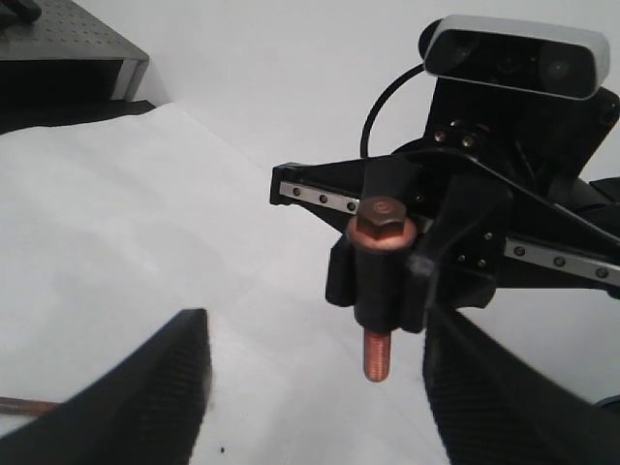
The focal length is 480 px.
Operator: Please determine whether point column 232, row 399 is closer to the camera than the assembled bolt at column 383, row 226. Answer yes or no.
Robot: No
Operator: Camera distance of point column 452, row 178 in cm? Tell me briefly.
Robot: The camera is separated from point column 452, row 178 by 19.4cm.
Operator: Is point column 534, row 321 in excess of 95cm from the lens? Answer yes or no.
Robot: No
